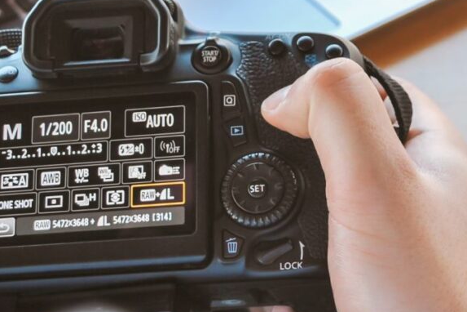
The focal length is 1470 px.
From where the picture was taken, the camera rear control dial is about 51 centimeters away.
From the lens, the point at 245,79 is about 52 centimeters away.
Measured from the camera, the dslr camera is 51 centimeters away.
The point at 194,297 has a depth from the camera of 52 centimeters.
